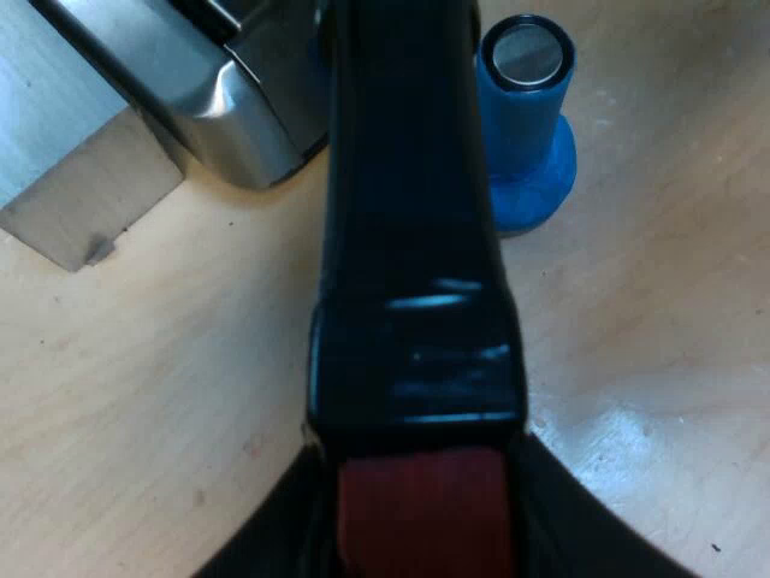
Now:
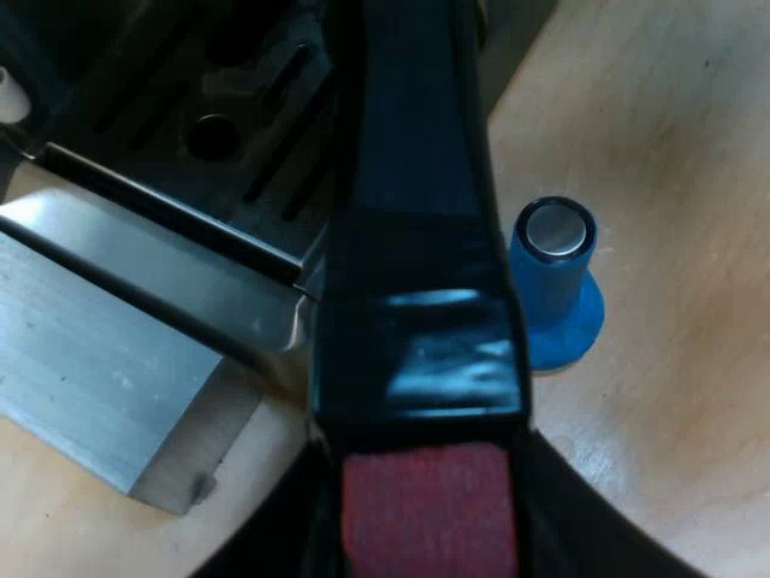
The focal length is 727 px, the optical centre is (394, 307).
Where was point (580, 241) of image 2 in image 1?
[554, 71]
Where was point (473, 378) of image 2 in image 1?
moved
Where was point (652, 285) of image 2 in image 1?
[639, 173]
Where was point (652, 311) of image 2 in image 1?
[629, 200]
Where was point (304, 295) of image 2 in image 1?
[233, 61]
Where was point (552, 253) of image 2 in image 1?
[519, 82]
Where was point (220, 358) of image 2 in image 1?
[127, 104]
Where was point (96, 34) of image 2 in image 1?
out of view
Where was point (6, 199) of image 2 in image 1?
out of view
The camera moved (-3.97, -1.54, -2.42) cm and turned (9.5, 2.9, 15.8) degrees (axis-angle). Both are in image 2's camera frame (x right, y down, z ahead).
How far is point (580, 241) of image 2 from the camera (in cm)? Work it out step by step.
Match in image 1: (554, 71)
Lens distortion: small
Corrected for the turn = (554, 71) rotated by (-9.5, -2.9, -15.8) degrees = (460, 171)
Parallax in x = 460 - 580 = -120 px
Pixels from centre = 460 - 394 = 66 px
Depth = (focal length * move right - pixels from centre * move ahead) / parallax = (727 * (-3.97) - 66 * (-2.42)) / (-120) = (-2886.19 - (-159.72)) / (-120) = -2726.47 / (-120) = 22.7 cm
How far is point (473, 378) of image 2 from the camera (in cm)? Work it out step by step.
Match in image 1: it moved, so can't triangulate
Depth ≈ 8.5 cm
